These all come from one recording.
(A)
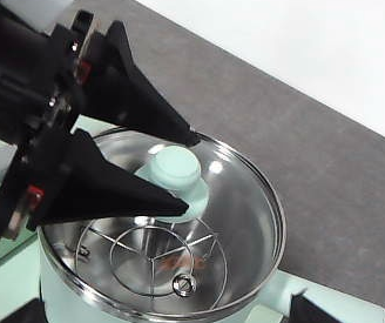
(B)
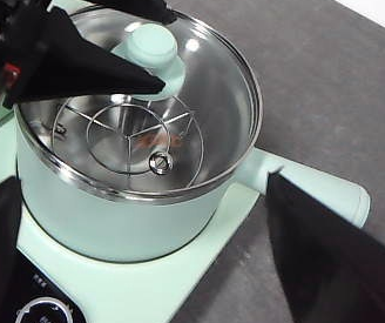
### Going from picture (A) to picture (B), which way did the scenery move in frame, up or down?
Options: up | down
up

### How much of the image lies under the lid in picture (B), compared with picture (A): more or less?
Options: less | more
more

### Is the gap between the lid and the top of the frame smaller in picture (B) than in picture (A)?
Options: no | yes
yes

